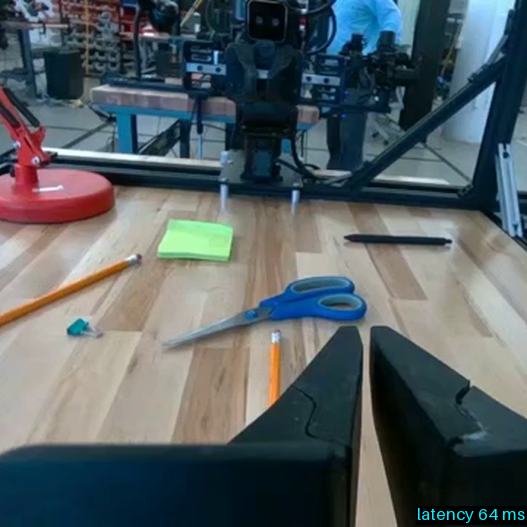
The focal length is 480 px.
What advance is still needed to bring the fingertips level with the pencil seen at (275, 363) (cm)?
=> It's 22.0 cm.
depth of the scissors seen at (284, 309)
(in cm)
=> It's roughly 42.8 cm from the lens.
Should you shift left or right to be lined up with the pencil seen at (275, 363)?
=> I'd say left.
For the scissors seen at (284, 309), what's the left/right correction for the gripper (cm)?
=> Approximately 5.2 cm left.
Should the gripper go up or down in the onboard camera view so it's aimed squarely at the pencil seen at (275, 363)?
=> Move down in the image.
